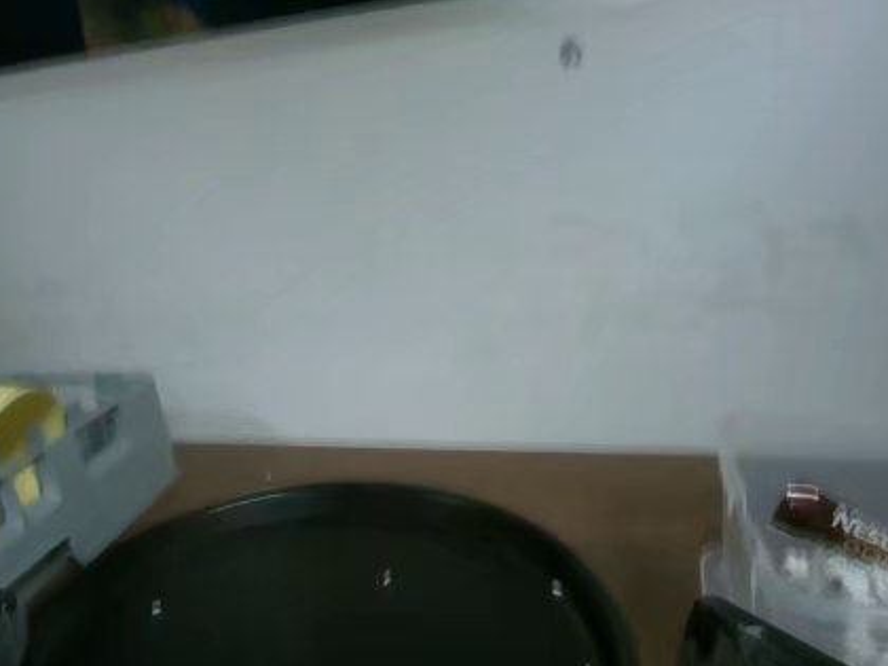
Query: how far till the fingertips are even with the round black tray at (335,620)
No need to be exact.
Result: I'd say 10 in.
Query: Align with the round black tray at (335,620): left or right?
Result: Left, no doubt.
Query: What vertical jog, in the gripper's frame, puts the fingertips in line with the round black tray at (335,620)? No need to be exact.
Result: Move 10 in down.
